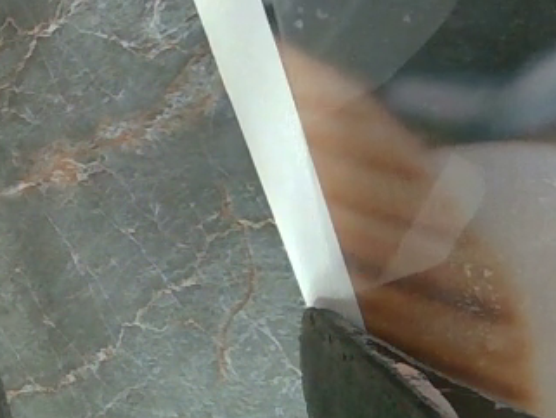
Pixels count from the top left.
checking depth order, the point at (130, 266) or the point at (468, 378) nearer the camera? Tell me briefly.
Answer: The point at (468, 378), it seems.
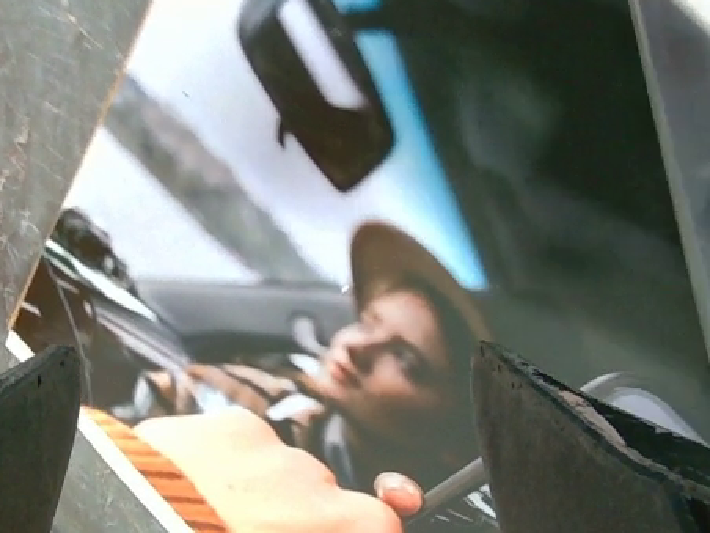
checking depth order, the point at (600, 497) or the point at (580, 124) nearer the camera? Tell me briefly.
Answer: The point at (600, 497), it seems.
